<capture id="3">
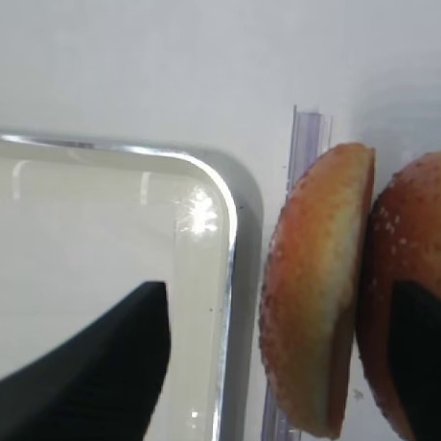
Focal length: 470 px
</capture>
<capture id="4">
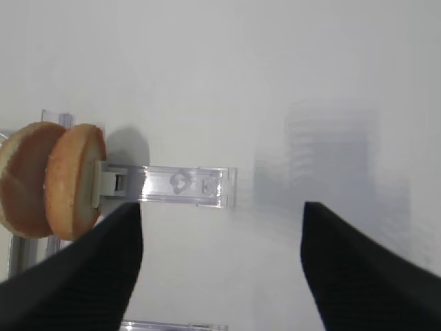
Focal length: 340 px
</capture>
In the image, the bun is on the left.
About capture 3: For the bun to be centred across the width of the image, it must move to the left.
